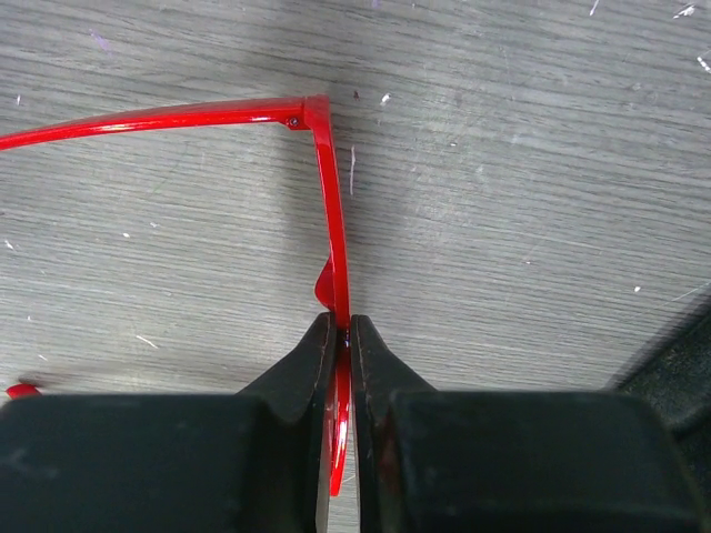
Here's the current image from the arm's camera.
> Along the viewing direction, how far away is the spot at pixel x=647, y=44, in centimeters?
Roughly 12.6 centimeters from the viewpoint.
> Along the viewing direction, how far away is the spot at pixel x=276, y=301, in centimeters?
Roughly 17.3 centimeters from the viewpoint.
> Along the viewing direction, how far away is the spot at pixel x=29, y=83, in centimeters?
Roughly 13.1 centimeters from the viewpoint.
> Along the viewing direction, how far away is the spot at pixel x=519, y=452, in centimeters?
Roughly 3.1 centimeters from the viewpoint.
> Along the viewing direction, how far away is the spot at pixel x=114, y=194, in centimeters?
Roughly 15.0 centimeters from the viewpoint.
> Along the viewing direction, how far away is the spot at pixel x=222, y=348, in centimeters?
Roughly 18.6 centimeters from the viewpoint.
